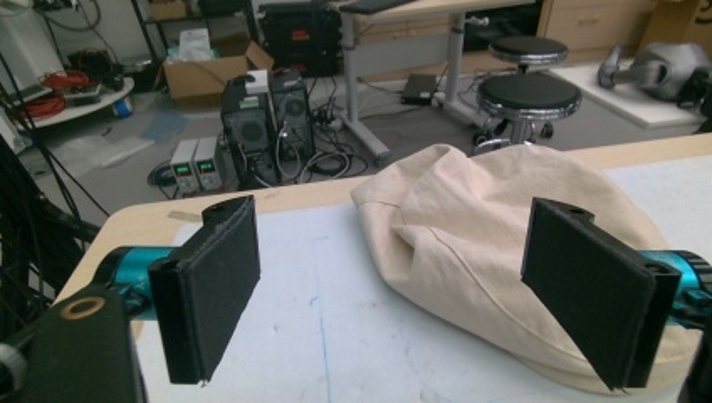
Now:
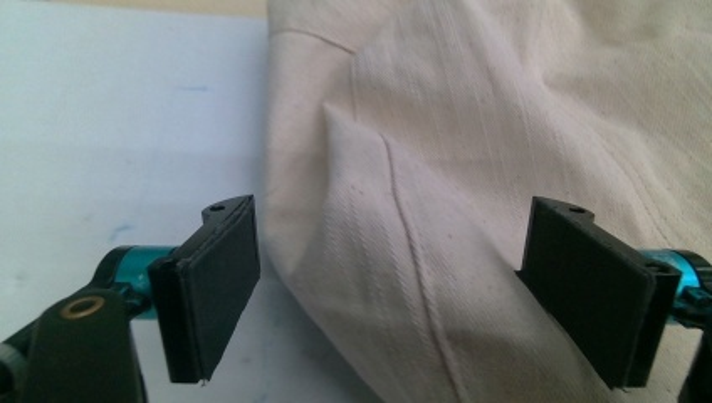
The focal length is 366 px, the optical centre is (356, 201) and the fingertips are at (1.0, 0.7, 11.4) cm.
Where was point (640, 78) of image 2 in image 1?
[519, 188]
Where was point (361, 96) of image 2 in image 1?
[408, 218]
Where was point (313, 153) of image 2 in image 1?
[395, 245]
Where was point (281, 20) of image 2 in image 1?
[361, 199]
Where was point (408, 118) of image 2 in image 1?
[431, 222]
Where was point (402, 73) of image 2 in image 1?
[422, 205]
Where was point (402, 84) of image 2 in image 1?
[424, 209]
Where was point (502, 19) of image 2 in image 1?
[455, 178]
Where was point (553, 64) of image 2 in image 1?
[484, 191]
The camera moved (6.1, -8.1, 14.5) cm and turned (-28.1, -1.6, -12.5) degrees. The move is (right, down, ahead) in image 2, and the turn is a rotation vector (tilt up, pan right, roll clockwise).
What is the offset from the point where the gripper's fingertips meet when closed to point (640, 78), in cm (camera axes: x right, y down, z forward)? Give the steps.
In image 1: (519, 188)
Lens distortion: small
Without the rotation = (519, 188) rotated by (28.1, 1.6, 12.5) degrees = (573, 34)
Disparity in x = 573 - 640 = -67 px
Pixels from centre = 573 - 356 = 217 px
Depth = (focal length * move right - pixels from centre * move ahead) / disparity = (366 * 6.1 - 217 * 14.5) / (-67) = (2232.6 - 3146.5) / (-67) = -913.9 / (-67) = 13.6 cm
Right of the camera: about 10.7 cm
Down from the camera: about -4.7 cm
Offset = (right, down, depth) - fingertips = (10.7, -4.7, 13.6) - (1.0, 0.7, 11.4) = (9.7, -5.4, 2.2) cm
Would closing now pinch that exact spot? no
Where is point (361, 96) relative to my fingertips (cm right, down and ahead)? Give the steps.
In image 1: (408, 218)
Lens distortion: small
Without the rotation = (408, 218) rotated by (28.1, 1.6, 12.5) degrees = (440, 42)
Disparity in x = 440 - 361 = 79 px
Pixels from centre = 440 - 356 = 84 px
Depth = (focal length * move right - pixels from centre * move ahead) / disparity = (366 * 6.1 - 84 * 14.5) / 79 = (2232.6 - 1218) / 79 = 1014.6 / 79 = 12.8 cm
Right of the camera = (x - centre x) * depth / focal length = (361 - 356) * 12.8 / 366 = 0.2 cm
Down from the camera = (y - centre y) * depth / focal length = (96 - 201) * 12.8 / 366 = -3.7 cm
Offset = (right, down, depth) - fingertips = (0.2, -3.7, 12.8) - (1.0, 0.7, 11.4) = (-0.8, -4.4, 1.4) cm
Would closing now pinch that exact spot? no
